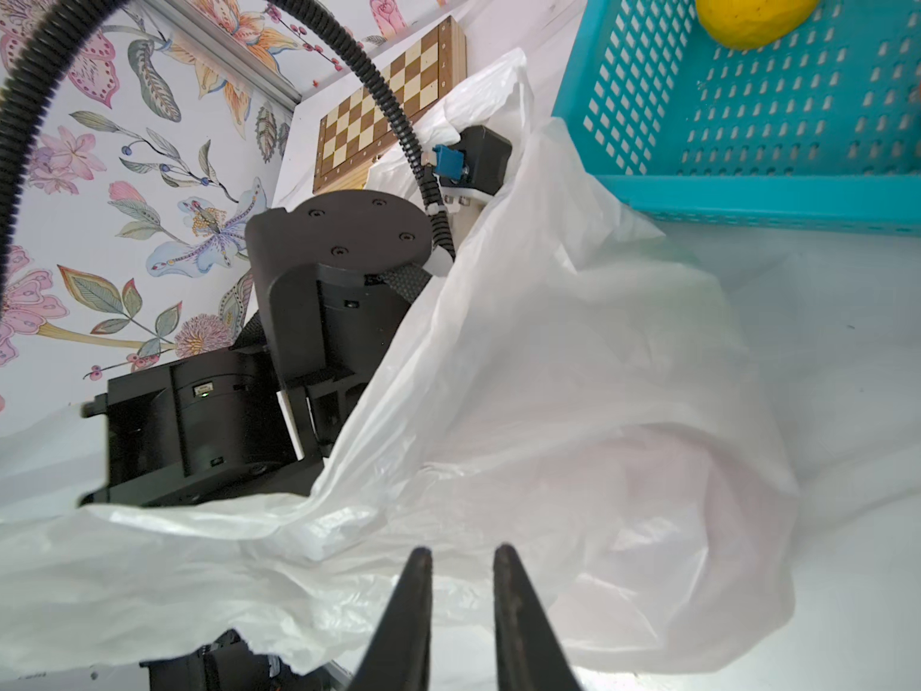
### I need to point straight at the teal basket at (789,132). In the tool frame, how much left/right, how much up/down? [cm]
Right 21.7 cm; up 8.3 cm

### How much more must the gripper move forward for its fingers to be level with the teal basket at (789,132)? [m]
Approximately 0.222 m

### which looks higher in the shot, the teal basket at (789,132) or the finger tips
The teal basket at (789,132)

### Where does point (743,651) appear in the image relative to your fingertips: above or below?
Below

